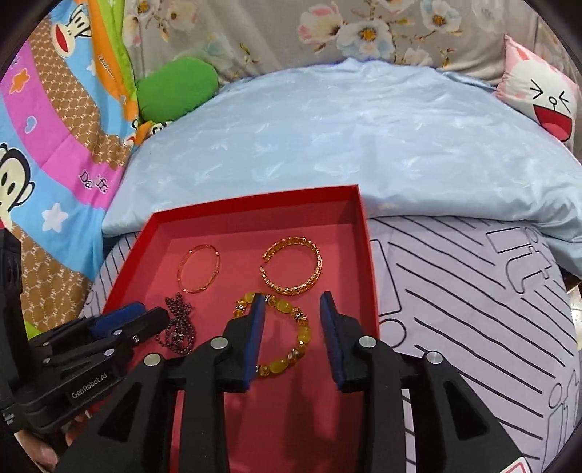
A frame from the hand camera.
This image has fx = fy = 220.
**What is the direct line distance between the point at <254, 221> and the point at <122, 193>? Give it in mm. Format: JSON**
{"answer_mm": 310}

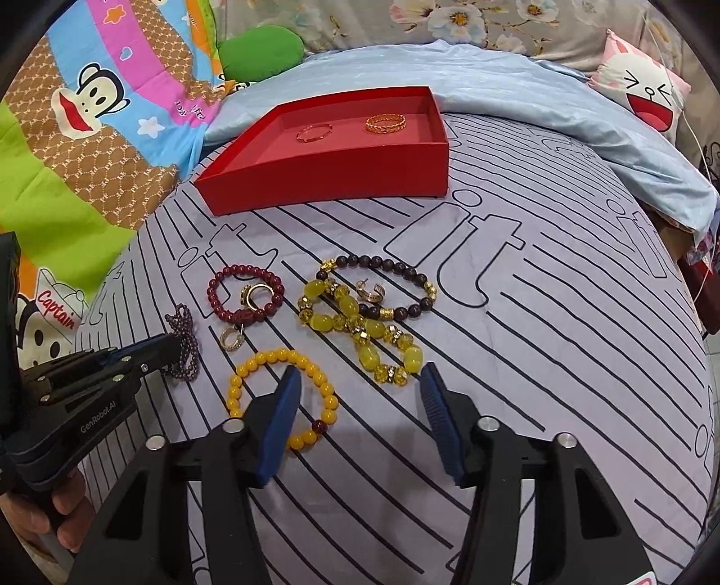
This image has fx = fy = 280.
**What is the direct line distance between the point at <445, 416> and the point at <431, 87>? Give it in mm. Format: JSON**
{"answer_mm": 466}

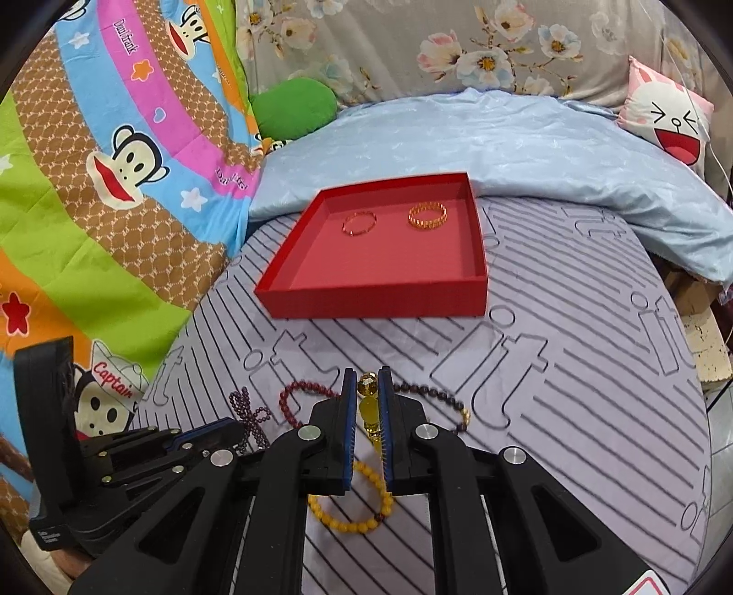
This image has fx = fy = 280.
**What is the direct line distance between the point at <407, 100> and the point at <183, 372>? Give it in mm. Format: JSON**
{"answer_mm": 1093}

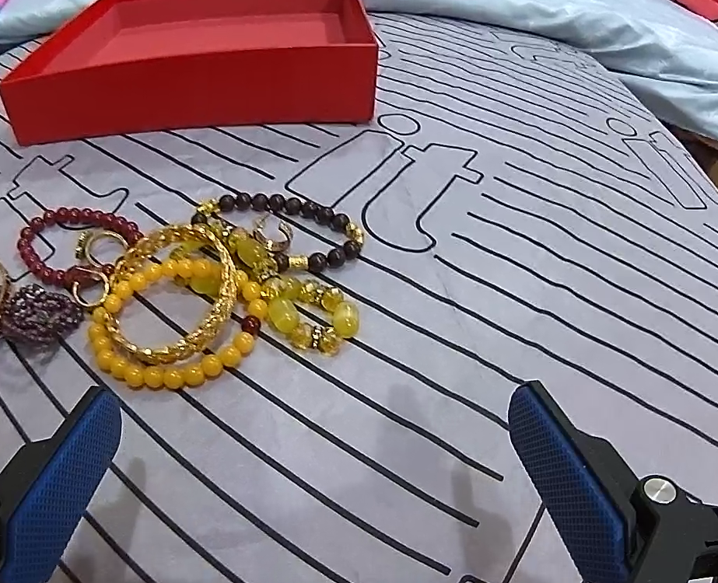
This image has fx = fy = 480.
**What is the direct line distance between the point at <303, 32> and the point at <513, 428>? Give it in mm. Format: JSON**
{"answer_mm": 382}

